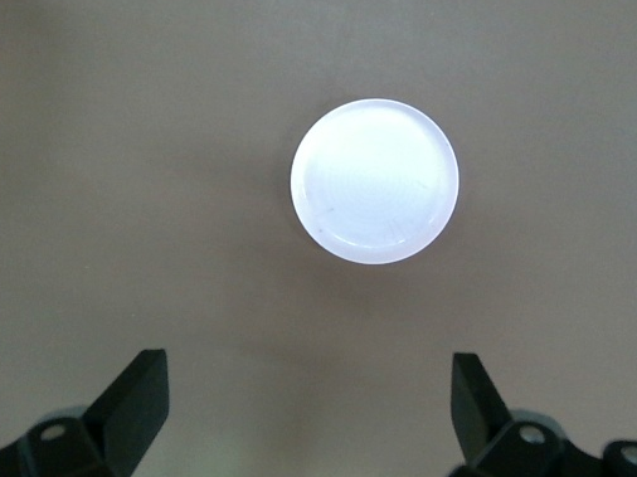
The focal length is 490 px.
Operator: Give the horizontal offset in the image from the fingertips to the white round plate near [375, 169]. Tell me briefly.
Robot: Looks like 0.047 m right.
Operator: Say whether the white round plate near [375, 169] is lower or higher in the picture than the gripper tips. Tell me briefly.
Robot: In the picture, the white round plate near [375, 169] appears higher than the gripper tips.
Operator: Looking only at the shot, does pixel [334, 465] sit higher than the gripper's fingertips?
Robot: No.
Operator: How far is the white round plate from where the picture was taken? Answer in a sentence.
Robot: It's 0.547 m away.
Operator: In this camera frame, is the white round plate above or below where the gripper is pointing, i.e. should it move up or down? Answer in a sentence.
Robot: Go up to aim at the white round plate.
